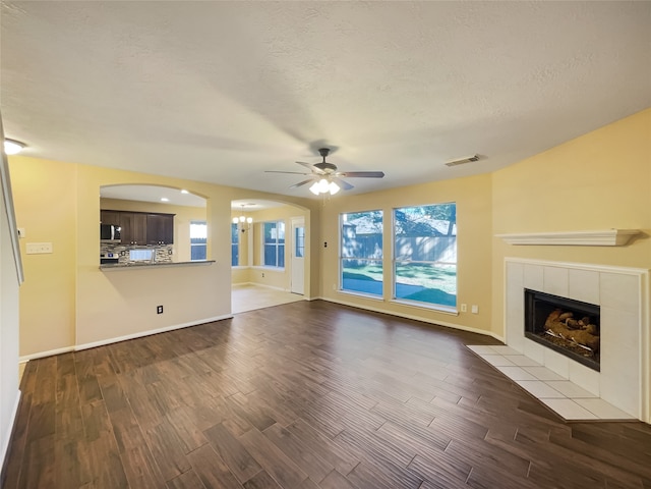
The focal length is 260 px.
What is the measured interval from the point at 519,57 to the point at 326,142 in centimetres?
166

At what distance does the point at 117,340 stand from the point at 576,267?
5.83m

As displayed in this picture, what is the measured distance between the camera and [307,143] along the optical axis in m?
2.72

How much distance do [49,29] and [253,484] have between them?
2.69 m

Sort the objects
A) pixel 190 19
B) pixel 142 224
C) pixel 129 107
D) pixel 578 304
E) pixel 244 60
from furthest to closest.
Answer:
1. pixel 142 224
2. pixel 578 304
3. pixel 129 107
4. pixel 244 60
5. pixel 190 19

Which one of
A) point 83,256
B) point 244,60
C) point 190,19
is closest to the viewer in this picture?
point 190,19

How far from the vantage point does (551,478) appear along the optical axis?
1.57 metres

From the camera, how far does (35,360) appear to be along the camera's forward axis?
10.5 ft

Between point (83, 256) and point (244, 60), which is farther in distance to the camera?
point (83, 256)

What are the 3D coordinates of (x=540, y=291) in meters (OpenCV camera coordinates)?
(2.59, 0.57, 3.11)

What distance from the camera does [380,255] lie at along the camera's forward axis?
218 inches

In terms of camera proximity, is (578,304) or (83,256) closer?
(578,304)

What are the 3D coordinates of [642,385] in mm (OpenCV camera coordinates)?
(2567, 1141, 2088)

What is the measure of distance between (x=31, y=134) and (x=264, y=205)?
208 inches

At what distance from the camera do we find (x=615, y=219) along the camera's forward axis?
2336mm

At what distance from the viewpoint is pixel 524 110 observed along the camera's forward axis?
82.4 inches

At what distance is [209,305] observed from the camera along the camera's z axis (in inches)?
184

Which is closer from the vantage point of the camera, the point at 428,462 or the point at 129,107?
the point at 428,462

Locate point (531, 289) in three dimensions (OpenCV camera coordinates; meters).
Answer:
(2.59, 0.57, 3.24)

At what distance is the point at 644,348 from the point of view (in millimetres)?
2084

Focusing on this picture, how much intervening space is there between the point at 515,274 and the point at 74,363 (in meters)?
5.69

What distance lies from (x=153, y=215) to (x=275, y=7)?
697 centimetres

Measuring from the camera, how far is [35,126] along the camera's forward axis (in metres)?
2.34
